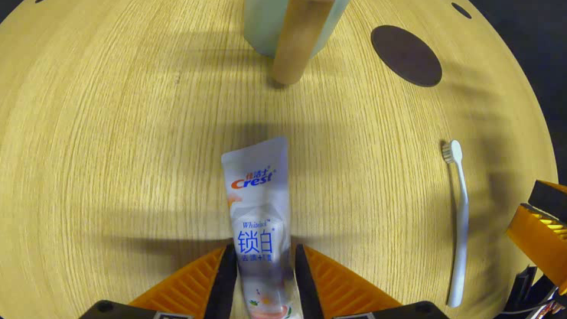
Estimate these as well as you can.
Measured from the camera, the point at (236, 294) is 5.5 inches away.
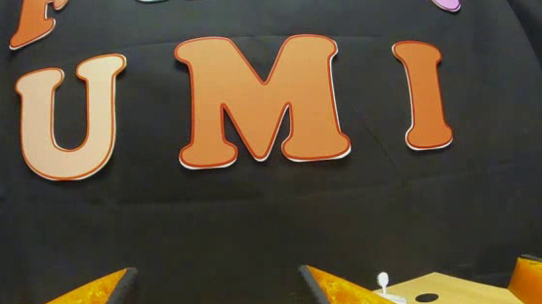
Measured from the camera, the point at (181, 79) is 18.3 inches away.
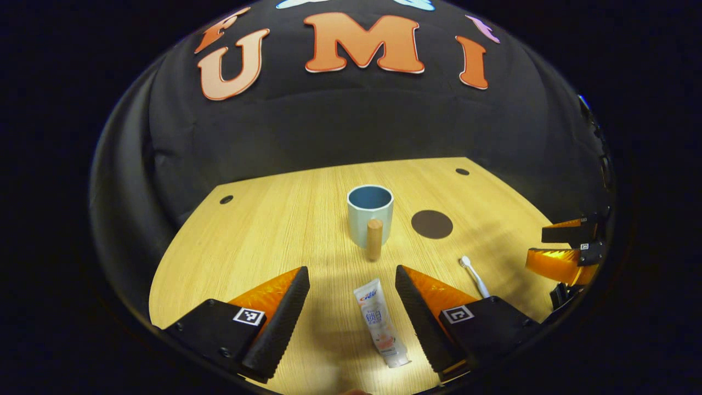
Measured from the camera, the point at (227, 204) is 19.3 inches away.
